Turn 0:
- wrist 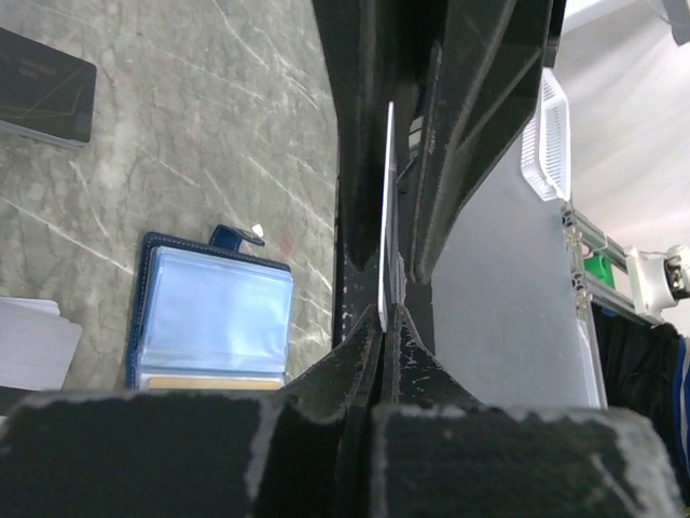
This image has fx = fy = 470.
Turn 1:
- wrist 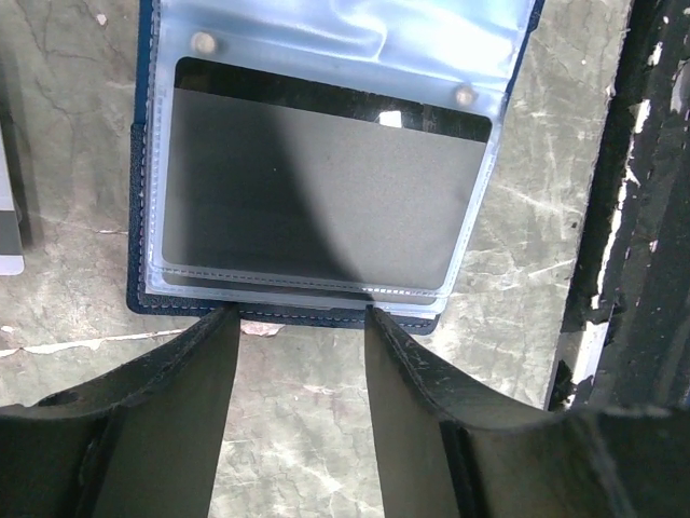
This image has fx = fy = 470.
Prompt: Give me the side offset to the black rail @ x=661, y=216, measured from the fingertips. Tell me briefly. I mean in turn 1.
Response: 12.9 centimeters to the right or so.

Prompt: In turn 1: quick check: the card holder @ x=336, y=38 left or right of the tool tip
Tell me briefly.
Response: Hmm, right.

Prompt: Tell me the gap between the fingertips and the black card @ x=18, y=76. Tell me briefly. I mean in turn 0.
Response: I'd put it at 25.0 centimeters.

